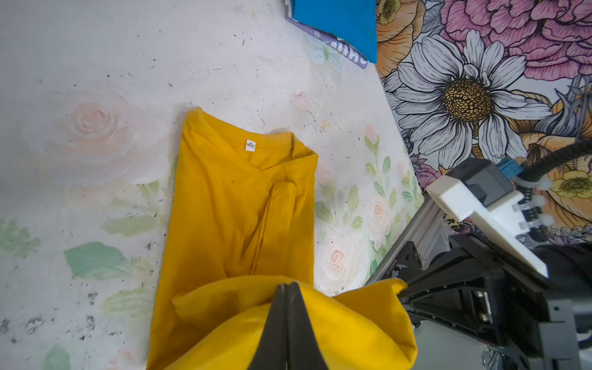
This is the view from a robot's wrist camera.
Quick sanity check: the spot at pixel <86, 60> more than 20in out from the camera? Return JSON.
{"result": false}
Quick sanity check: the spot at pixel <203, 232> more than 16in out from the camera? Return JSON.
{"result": false}
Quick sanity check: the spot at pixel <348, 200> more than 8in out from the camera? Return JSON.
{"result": true}
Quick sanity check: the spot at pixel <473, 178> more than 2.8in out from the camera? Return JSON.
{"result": true}
